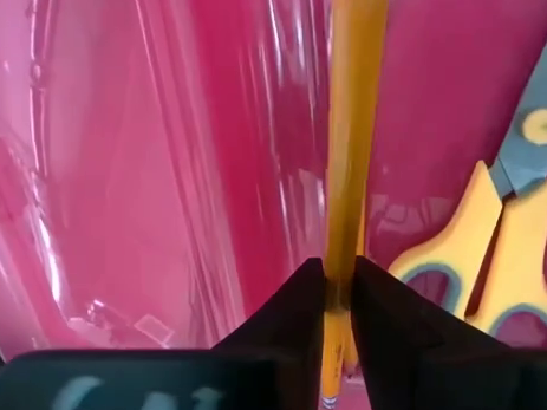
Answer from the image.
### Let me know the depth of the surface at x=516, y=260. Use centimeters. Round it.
about 12 centimeters

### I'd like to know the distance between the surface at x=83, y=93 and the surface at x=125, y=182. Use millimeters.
about 38 millimeters

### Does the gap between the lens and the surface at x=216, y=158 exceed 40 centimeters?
no

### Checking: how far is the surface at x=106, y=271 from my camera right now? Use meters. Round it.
about 0.19 meters

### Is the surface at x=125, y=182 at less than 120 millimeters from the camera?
no

